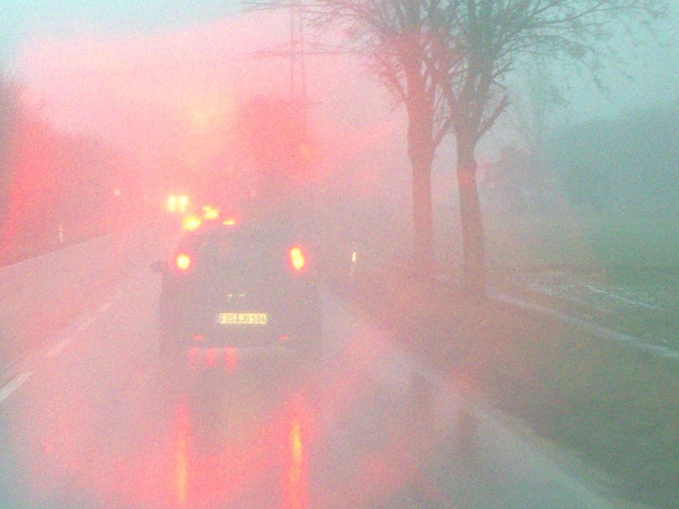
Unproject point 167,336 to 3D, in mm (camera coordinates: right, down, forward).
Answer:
(-1664, 788, 22969)

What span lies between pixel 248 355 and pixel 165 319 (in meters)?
0.88

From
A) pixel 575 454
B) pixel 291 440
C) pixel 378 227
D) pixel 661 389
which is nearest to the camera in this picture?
pixel 575 454

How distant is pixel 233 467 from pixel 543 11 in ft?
72.7

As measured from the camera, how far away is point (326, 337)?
2305 centimetres

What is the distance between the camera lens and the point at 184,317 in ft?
75.3

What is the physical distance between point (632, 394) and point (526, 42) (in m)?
26.9

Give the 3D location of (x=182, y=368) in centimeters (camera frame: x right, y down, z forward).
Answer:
(-151, 109, 2288)

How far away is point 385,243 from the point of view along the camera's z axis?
168 ft

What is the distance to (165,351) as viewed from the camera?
75.4 ft

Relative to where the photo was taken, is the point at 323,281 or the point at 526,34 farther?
the point at 526,34

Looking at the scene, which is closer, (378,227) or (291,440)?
(291,440)

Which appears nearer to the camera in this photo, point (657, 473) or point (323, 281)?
point (657, 473)

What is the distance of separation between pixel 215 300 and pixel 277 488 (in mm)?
1930

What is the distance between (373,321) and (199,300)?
5.53 feet

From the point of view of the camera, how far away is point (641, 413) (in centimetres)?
1730

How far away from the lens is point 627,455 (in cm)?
1578

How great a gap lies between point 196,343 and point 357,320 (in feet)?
5.14

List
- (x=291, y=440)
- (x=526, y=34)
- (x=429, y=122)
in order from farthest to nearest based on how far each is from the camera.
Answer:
(x=429, y=122) → (x=526, y=34) → (x=291, y=440)

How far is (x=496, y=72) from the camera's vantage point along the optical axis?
43814 mm

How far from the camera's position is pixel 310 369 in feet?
76.1

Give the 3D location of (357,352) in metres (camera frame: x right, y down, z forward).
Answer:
(0.17, 0.94, 22.98)

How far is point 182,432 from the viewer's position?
22944mm
